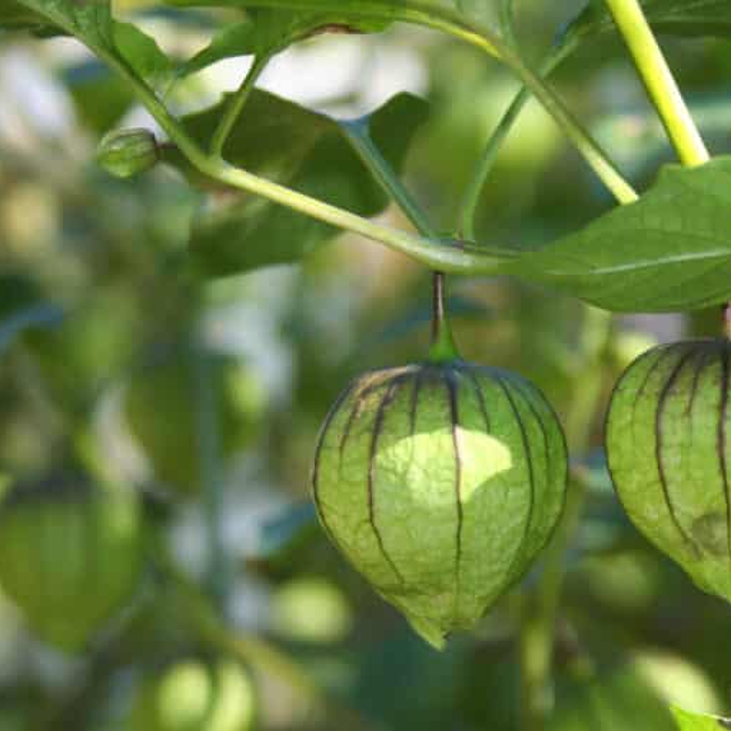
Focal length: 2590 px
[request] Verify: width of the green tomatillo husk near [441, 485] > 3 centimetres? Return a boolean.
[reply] true
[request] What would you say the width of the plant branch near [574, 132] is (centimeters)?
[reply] 0.3 centimetres
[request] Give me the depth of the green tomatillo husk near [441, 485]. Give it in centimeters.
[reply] 40.8 centimetres
